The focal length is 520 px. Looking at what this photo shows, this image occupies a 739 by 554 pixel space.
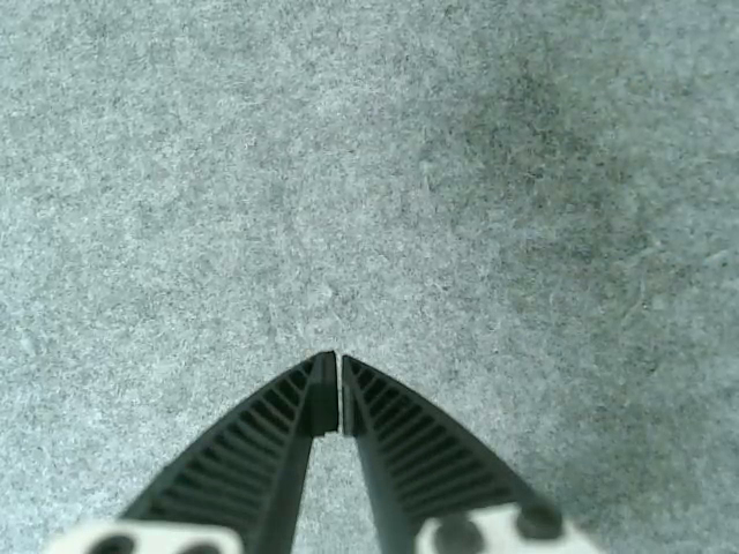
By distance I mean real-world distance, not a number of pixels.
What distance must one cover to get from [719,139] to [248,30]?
230 millimetres

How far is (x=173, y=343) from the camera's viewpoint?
0.276 meters

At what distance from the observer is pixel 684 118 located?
24.2 centimetres

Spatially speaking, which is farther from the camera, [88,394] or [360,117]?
[88,394]

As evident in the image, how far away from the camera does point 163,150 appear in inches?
10.59

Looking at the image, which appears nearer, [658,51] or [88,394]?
[658,51]

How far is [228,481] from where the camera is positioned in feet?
0.286

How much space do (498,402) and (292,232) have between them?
134 millimetres

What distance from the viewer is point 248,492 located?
0.085 m

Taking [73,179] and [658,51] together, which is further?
[73,179]

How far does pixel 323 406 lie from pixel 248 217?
0.165 metres

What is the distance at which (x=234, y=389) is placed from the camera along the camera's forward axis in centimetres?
27.4

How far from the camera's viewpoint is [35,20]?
27.1 cm

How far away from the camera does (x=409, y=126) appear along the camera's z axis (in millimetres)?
255

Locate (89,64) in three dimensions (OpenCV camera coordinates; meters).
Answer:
(-0.144, -0.111, 0.270)

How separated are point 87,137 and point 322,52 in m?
0.131

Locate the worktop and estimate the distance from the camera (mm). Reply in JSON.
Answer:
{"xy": [346, 173], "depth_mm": 260}

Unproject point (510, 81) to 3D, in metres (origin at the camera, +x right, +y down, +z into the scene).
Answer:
(0.068, -0.094, 0.249)
